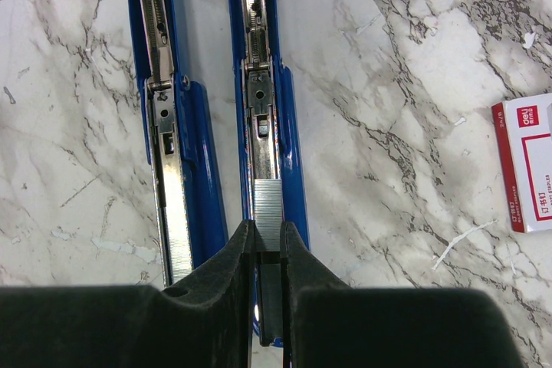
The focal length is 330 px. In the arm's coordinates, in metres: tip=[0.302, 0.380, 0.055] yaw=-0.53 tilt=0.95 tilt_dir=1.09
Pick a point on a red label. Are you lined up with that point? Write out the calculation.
Red label: at (528, 113)
Where the gripper would land, going straight down: (272, 227)
Gap right in the image ≈ 0.129 m
Gap up in the image ≈ 0.055 m
Image right, in the arm's axes = (cos(yaw), sin(yaw)) = (cos(-0.53), sin(-0.53)) = (0.863, -0.506)
Image up, in the arm's axes = (-sin(yaw), cos(yaw)) = (0.506, 0.863)
Move = gap right × image right + gap up × image up = 0.129 × (0.863, -0.506) + 0.055 × (0.506, 0.863) = (0.139, -0.018) m
Goal = tip + move = (0.302, 0.380) + (0.139, -0.018) = (0.441, 0.362) m
Distance to move = √(0.139² + (-0.018)²) = 0.140 m
Lined up (within 0.02 m)? 0.140 ≥ 0.02, so no
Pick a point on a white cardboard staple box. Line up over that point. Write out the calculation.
White cardboard staple box: at (548, 164)
Where the gripper would land, going straight down: (272, 227)
Gap right in the image ≈ 0.138 m
Gap up in the image ≈ 0.028 m
Image right, in the arm's axes = (cos(yaw), sin(yaw)) = (cos(-0.53), sin(-0.53)) = (0.863, -0.506)
Image up, in the arm's axes = (-sin(yaw), cos(yaw)) = (0.506, 0.863)
Move = gap right × image right + gap up × image up = 0.138 × (0.863, -0.506) + 0.028 × (0.506, 0.863) = (0.133, -0.046) m
Goal = tip + move = (0.302, 0.380) + (0.133, -0.046) = (0.435, 0.334) m
Distance to move = √(0.133² + (-0.046)²) = 0.141 m
Already lined up (within 0.02 m)? 0.141 ≥ 0.02, so no
